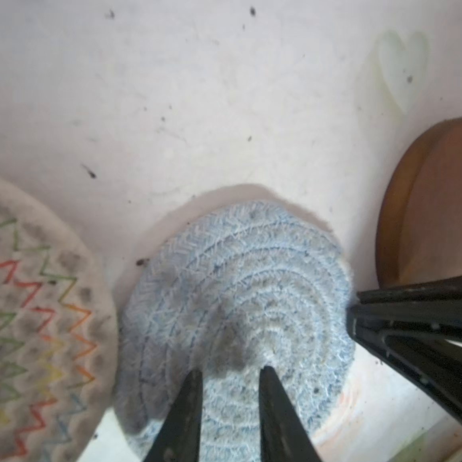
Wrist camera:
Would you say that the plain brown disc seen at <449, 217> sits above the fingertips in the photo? yes
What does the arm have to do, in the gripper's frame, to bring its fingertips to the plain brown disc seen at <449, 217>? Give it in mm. right 109 millimetres / up 33 millimetres / forward 60 millimetres
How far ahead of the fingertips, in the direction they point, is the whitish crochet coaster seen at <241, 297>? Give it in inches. 0.6 inches
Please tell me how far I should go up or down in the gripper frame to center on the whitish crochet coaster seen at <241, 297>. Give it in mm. up 25 millimetres
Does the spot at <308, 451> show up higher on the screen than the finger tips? no
